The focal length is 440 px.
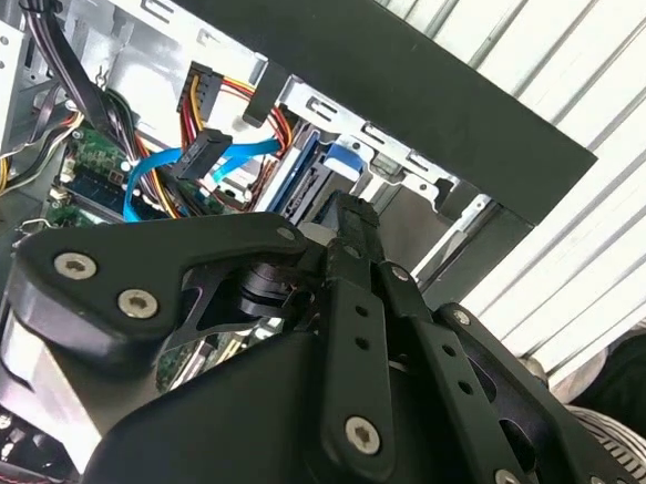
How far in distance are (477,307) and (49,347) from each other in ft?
1.372

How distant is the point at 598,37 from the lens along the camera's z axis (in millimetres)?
310

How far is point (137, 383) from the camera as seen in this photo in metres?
0.071

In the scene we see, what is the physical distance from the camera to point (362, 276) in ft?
0.369

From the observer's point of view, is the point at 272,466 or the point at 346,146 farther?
the point at 346,146

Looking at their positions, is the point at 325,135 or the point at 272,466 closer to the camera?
the point at 272,466

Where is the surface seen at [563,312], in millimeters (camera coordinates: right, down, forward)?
(237, 70, 432)

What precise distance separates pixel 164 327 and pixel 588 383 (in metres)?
0.828

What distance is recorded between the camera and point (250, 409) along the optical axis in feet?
0.219

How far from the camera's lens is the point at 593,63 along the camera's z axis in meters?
0.318

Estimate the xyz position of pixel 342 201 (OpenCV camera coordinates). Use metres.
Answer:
(0.007, -0.014, 0.155)

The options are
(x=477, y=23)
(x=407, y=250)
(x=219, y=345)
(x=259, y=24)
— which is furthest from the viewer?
(x=219, y=345)

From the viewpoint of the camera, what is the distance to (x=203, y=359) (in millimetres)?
367

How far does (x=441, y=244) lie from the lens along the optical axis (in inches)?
8.01

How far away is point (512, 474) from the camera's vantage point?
0.225 ft

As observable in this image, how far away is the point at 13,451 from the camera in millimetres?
345

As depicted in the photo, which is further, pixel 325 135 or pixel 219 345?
pixel 219 345

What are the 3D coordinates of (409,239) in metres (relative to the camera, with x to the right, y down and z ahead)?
(0.055, -0.001, 0.282)

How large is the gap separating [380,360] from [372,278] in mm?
46

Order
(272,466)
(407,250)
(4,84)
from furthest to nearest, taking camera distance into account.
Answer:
(407,250)
(4,84)
(272,466)

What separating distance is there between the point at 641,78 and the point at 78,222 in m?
0.464

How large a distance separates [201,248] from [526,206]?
0.477 feet

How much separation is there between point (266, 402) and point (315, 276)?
4.6 cm
